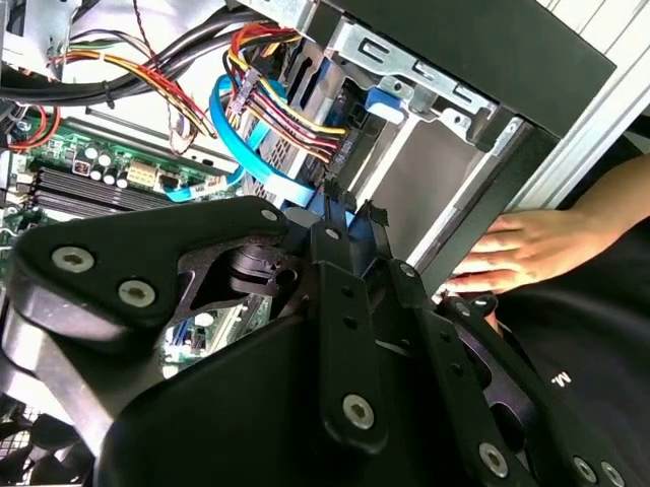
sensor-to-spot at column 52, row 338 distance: 6.5 centimeters.
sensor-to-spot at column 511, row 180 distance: 19.6 centimeters.
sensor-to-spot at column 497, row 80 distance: 16.3 centimeters.
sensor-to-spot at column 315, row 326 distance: 8.1 centimeters.
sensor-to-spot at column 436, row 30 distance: 14.6 centimeters.
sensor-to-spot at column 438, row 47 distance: 15.0 centimeters.
